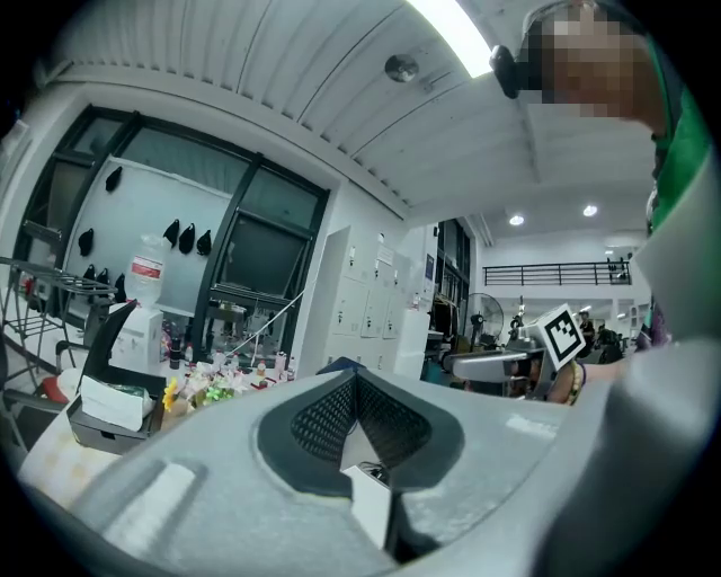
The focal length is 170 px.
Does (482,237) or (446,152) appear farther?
(482,237)

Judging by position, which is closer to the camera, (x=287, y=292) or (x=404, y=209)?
(x=287, y=292)

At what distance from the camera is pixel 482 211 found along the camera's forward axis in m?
1.762

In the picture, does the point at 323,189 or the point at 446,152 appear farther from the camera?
the point at 323,189

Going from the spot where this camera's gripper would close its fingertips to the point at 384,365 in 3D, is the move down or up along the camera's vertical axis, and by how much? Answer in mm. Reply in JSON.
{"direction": "down", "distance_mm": 769}

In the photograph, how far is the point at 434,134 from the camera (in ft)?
4.199

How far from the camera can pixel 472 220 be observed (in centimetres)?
526.3

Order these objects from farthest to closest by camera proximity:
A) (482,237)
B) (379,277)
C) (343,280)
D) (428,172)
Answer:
(482,237) → (428,172) → (379,277) → (343,280)

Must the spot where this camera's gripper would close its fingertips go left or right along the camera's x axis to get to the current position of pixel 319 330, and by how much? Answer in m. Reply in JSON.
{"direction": "left", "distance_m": 0.323}

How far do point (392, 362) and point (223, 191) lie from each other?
256.9 cm

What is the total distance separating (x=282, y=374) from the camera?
1302 millimetres

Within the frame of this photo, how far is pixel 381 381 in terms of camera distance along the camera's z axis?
0.093 metres

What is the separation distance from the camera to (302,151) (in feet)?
4.948

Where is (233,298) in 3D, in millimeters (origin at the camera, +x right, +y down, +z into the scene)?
(-1172, 121, 1402)

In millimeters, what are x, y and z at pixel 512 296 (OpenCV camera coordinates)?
(5916, 447, 5212)

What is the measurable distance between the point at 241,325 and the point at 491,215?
7.377 m

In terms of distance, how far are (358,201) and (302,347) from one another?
5.997 feet

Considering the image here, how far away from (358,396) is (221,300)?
5.877 feet

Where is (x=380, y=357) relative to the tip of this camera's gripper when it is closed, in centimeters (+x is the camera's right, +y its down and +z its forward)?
(21.2, 65.9, 147.6)

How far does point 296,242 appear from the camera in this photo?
75.08 inches

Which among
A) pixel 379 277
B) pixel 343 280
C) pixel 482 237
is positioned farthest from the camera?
pixel 482 237

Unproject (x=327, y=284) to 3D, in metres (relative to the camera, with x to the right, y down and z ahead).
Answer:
(-0.261, -0.007, 1.440)

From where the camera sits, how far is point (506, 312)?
525.9 cm

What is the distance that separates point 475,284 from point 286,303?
6.488m

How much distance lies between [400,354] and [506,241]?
7.329 meters

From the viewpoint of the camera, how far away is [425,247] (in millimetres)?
3055

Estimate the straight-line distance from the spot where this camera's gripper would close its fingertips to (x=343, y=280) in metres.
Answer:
1.227
